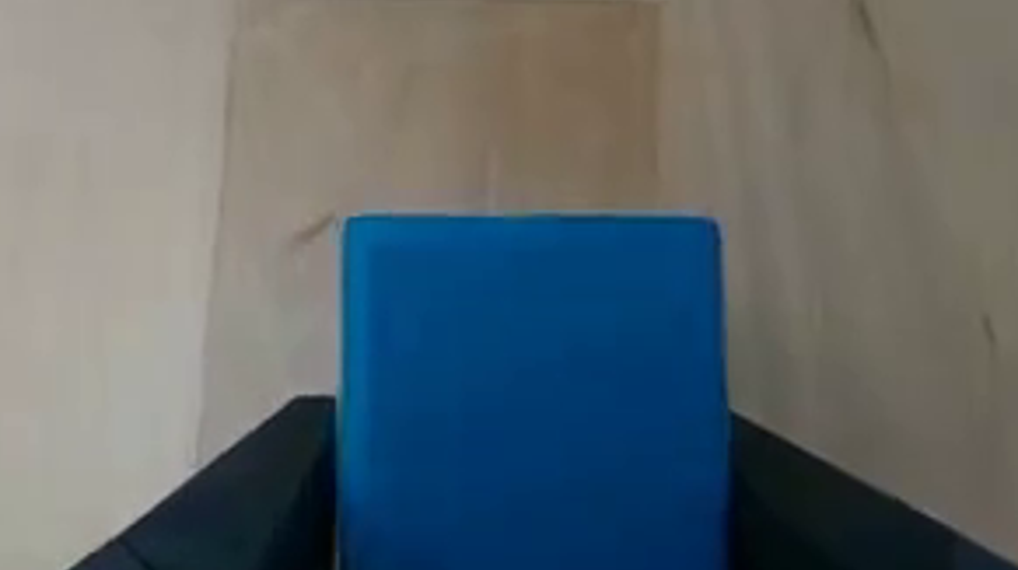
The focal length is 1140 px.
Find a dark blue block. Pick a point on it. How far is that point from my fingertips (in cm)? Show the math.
Where the fingertips would meet: at (505, 467), depth ≈ 11.0 cm
Dark blue block: at (536, 340), depth ≈ 8.2 cm
Ahead = object depth - fingertip depth = 8.2 - 11.0 = -2.8 cm
Right of the fingertips ≈ 0.0 cm
Down from the fingertips ≈ -1.4 cm
Distance = sqrt(ahead^2 + right^2 + down^2) = sqrt((-2.8)^2 + 0.0^2 + (-1.4)^2) = 3.1 cm
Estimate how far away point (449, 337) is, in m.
0.082
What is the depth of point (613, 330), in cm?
8.2
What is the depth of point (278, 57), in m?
0.118
